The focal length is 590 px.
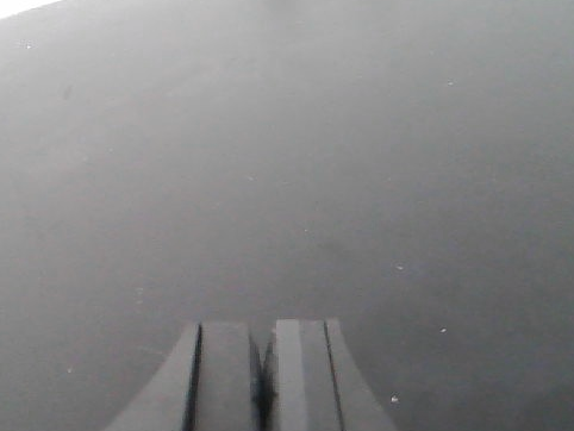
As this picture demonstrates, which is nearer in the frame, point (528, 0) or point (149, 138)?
point (149, 138)

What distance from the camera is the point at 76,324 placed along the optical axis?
308 mm

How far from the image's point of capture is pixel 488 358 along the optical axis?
9.67 inches

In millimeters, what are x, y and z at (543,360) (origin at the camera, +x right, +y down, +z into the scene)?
(102, 58, 241)

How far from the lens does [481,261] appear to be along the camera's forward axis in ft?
0.936

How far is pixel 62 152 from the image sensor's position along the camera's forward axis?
18.03 inches

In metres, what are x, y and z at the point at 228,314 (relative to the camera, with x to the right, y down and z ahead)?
(-0.029, 0.049, 0.290)

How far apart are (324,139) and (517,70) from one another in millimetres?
142

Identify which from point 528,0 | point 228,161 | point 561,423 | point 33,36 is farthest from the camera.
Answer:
point 33,36

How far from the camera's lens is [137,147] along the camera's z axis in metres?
0.440

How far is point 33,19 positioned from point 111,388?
2.032ft

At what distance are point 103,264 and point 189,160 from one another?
0.342 ft

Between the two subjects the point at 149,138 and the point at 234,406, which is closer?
the point at 234,406

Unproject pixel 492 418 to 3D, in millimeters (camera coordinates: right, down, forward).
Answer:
(77, 77, 226)

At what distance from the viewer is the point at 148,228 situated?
36.0 centimetres

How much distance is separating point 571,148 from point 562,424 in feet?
0.564

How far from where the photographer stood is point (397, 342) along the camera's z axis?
0.261m

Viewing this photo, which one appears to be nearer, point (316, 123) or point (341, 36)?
point (316, 123)

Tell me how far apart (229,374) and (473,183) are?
262mm

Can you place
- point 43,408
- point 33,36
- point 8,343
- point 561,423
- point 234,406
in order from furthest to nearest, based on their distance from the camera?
point 33,36
point 8,343
point 43,408
point 561,423
point 234,406

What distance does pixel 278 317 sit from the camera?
28.2 centimetres

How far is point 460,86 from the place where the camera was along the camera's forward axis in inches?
16.13

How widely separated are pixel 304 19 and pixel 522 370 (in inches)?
16.26
